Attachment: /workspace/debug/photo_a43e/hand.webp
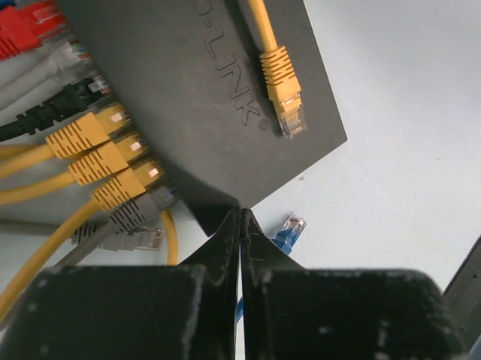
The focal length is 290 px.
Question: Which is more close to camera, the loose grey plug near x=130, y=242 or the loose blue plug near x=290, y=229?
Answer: loose grey plug

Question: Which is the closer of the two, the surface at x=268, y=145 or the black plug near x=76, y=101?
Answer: black plug near x=76, y=101

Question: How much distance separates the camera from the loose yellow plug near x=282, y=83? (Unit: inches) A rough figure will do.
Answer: 5

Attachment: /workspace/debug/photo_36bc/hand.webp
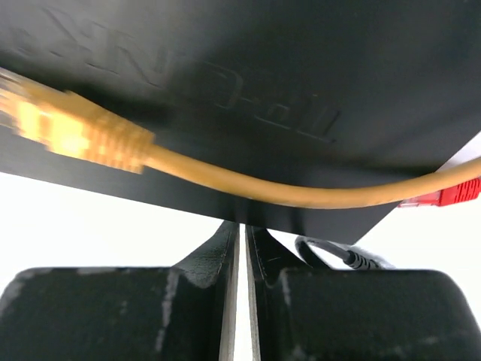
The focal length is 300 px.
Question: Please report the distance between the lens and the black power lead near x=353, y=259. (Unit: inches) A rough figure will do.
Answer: 7

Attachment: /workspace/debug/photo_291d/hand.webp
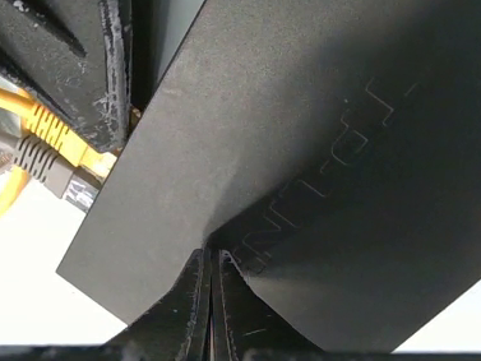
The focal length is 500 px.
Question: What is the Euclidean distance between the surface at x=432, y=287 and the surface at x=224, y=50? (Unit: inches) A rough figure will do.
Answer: 3

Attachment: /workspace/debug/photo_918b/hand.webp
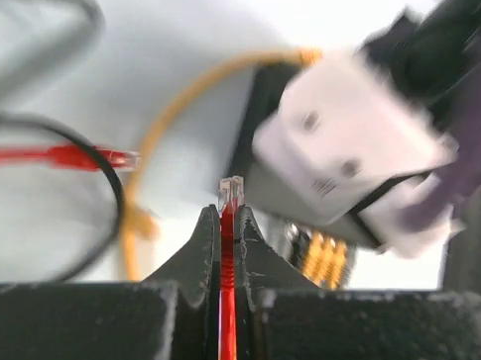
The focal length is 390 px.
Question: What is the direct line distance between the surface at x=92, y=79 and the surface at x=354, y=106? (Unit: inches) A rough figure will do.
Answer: 6

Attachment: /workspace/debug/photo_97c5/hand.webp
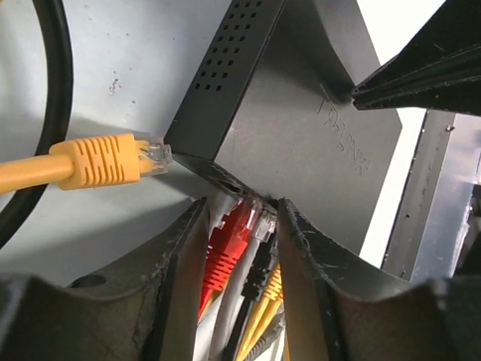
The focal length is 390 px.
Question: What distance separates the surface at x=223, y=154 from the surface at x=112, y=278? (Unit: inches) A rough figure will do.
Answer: 2

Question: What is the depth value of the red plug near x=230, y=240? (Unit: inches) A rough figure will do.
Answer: 6

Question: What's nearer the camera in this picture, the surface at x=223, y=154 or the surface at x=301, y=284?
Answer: surface at x=301, y=284

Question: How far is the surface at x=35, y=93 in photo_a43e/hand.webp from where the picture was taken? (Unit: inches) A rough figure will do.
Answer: 5

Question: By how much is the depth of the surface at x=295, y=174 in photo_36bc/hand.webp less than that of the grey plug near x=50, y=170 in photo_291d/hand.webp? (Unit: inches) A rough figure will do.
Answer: 2

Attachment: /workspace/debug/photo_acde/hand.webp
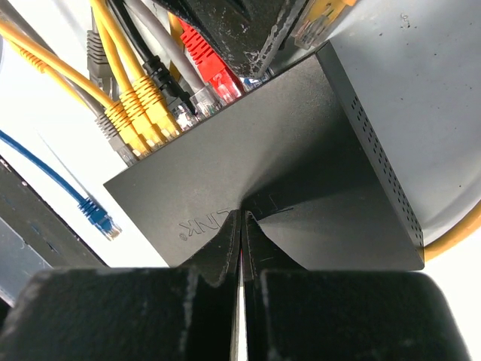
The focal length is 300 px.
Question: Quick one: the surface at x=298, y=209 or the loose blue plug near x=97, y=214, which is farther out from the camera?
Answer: loose blue plug near x=97, y=214

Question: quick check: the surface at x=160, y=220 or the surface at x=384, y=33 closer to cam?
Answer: surface at x=384, y=33

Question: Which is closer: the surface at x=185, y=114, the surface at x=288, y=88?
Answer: surface at x=288, y=88

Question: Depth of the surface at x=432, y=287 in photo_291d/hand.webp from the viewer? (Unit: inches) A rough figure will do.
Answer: 5

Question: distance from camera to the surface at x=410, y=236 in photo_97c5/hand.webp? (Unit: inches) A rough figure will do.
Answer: 17

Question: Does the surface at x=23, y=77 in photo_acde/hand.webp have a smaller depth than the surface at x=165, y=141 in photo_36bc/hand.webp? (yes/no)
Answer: no

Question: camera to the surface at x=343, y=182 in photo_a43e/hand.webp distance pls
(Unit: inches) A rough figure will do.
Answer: 9

